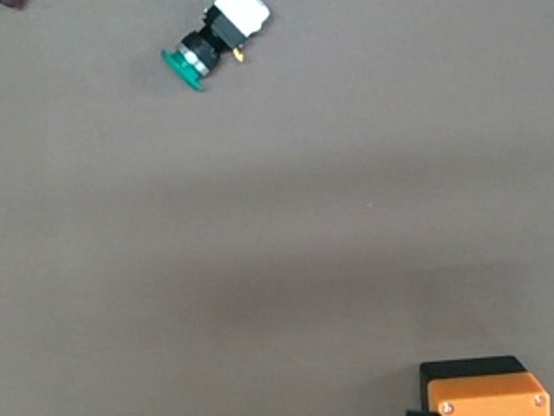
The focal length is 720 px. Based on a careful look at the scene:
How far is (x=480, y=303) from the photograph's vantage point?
1.849 ft

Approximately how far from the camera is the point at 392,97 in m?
0.529

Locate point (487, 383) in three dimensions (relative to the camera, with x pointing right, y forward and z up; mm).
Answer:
(151, 534, -126)

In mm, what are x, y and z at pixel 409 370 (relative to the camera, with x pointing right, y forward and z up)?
(102, 574, -126)

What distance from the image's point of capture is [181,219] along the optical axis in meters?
0.545

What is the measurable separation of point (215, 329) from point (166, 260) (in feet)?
0.217

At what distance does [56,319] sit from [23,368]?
0.050 meters

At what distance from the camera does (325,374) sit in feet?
1.883

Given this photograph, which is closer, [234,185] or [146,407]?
[234,185]

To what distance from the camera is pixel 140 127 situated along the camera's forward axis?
1.739 ft

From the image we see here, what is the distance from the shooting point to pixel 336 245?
552 mm

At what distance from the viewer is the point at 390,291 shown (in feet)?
1.839

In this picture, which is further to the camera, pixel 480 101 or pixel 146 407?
pixel 146 407

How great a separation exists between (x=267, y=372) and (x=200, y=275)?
3.69 inches

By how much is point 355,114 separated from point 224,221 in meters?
0.126

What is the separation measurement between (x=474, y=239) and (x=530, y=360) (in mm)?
108

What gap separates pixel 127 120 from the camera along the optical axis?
52.9 cm

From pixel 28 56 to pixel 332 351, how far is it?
0.321 m

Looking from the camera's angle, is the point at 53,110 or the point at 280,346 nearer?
the point at 53,110

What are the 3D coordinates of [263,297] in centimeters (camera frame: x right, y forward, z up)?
(-1.0, 56.0, -6.8)

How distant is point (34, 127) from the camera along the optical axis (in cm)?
52.8
